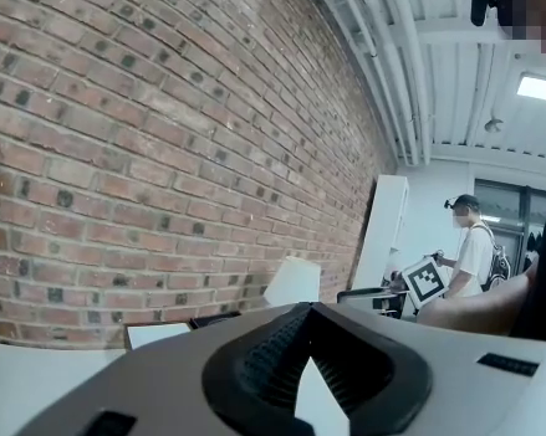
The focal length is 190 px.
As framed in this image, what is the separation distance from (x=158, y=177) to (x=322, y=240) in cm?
95.7

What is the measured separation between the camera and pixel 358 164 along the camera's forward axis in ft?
4.44

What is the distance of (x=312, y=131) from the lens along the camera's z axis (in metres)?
0.88

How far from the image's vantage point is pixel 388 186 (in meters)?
1.52

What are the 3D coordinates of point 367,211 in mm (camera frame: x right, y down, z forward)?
(932, -56, 1703)

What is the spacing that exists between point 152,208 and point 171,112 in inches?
10.39

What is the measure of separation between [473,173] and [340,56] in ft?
8.46

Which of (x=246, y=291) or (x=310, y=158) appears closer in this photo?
(x=246, y=291)

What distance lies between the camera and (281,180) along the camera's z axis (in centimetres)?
80.5

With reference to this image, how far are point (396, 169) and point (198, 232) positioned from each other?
112.64 inches

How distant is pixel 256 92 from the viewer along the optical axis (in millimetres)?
619

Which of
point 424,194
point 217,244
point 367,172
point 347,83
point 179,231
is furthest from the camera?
point 424,194

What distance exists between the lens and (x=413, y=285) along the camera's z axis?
251 mm

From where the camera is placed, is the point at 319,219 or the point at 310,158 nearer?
the point at 310,158

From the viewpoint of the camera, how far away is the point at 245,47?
0.53m

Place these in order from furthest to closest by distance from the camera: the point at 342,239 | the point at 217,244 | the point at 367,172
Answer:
the point at 367,172 → the point at 342,239 → the point at 217,244

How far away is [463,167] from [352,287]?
8.021ft

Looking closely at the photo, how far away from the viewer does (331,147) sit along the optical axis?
1.03 metres

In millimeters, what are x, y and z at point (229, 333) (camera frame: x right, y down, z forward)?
(-21, 53, 81)

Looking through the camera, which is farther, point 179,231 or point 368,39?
point 368,39

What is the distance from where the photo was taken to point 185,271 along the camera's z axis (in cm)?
58.5

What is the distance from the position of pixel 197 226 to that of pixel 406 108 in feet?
6.28

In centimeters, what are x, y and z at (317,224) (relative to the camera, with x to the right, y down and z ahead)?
(26.2, 3.8, 108.3)
